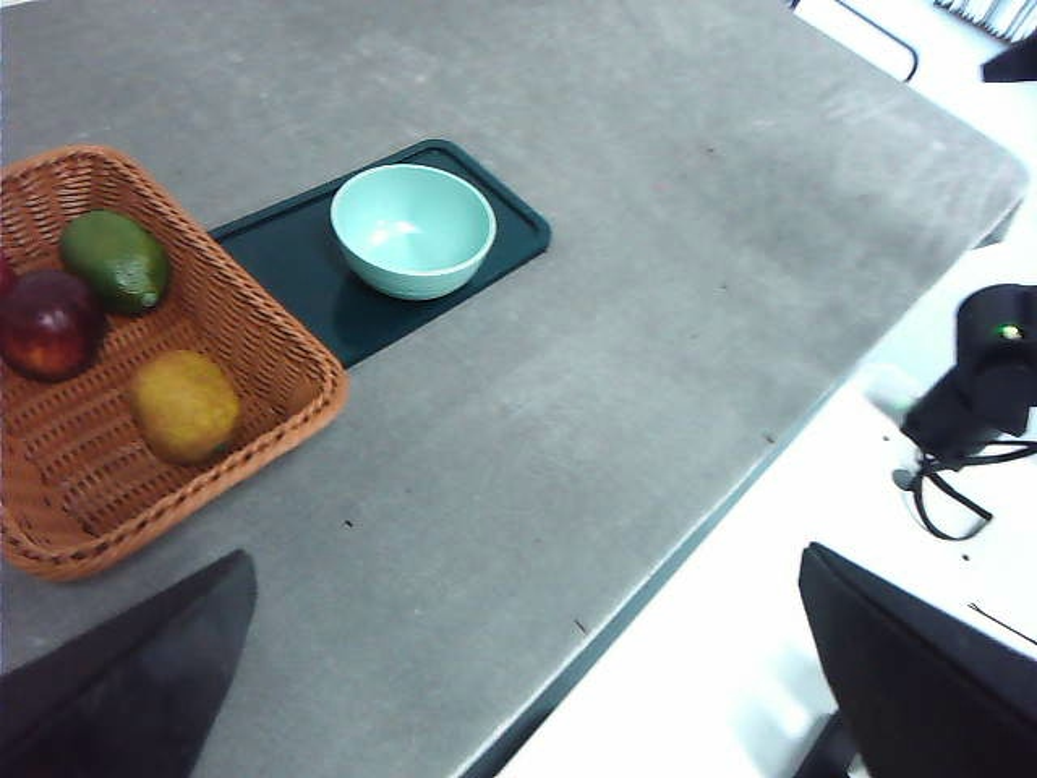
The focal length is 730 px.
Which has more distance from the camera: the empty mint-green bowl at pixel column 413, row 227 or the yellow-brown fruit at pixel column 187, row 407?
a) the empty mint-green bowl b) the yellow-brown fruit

a

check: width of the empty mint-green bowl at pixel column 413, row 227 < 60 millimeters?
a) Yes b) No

b

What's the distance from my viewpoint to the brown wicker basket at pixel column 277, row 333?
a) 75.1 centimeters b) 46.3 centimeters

b

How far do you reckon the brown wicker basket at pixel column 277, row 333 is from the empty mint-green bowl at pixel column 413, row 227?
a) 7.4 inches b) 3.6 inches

a

